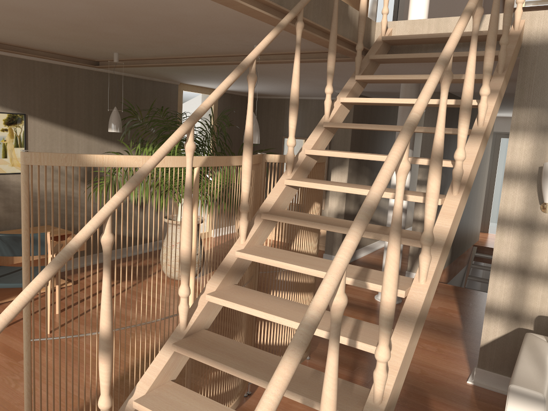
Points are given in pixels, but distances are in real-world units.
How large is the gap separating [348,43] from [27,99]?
11.5 feet

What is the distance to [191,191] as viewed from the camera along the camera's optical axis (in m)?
2.05

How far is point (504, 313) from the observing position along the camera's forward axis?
3466mm

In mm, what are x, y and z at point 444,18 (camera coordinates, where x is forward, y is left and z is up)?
(3503, -1258, 1377)

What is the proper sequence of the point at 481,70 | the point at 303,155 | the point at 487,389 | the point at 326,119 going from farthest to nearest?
the point at 481,70, the point at 487,389, the point at 326,119, the point at 303,155

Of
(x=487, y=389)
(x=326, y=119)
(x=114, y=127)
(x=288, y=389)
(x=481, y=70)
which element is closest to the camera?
(x=288, y=389)

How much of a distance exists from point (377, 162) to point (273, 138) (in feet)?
6.45

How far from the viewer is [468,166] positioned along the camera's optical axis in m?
2.37

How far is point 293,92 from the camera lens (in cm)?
267

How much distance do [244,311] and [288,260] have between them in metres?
0.33

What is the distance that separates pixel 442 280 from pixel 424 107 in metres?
5.80

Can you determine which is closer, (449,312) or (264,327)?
(264,327)

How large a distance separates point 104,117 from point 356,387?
503cm

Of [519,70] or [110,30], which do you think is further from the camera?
[110,30]

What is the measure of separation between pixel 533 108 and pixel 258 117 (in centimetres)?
569

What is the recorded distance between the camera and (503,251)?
3430mm

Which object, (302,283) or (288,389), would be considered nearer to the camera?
(288,389)

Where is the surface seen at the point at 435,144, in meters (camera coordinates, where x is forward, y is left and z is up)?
(1.87, -0.64, 0.24)

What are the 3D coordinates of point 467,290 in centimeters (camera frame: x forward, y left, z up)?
(590, -241, -106)

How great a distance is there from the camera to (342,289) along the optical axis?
1225 mm

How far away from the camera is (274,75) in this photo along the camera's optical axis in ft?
17.0

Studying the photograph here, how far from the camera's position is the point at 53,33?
3.99 m

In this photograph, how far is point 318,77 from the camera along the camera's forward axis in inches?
203
